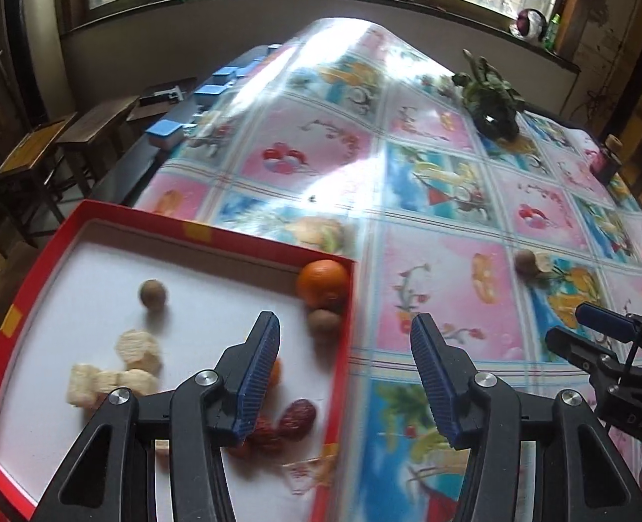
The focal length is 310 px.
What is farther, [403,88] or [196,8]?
[196,8]

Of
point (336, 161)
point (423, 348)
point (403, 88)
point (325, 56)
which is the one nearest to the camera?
point (423, 348)

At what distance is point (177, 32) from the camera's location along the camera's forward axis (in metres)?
1.004

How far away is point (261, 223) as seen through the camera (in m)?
0.271

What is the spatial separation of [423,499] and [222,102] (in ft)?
1.430

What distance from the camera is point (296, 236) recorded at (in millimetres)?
264

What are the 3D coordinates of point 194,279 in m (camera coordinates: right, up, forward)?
(-0.097, -0.015, 0.221)

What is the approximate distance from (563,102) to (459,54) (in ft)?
2.050

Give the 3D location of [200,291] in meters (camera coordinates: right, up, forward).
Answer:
(-0.090, -0.023, 0.216)

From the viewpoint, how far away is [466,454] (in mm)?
161

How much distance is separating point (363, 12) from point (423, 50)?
0.980 feet

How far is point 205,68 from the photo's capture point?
115.9 cm

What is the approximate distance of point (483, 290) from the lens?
241 mm

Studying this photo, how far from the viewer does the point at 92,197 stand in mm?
275

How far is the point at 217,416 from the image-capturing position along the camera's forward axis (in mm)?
71

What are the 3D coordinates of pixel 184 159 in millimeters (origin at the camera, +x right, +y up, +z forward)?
(-144, 103, 285)

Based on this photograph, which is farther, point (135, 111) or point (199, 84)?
point (199, 84)

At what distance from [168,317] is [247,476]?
0.393 ft

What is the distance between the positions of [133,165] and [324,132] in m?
0.234

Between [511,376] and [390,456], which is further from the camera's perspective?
[511,376]

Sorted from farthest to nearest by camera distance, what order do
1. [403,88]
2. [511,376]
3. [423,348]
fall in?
[403,88]
[511,376]
[423,348]

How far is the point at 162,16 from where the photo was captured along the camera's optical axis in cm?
93.2

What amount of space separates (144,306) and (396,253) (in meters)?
0.206
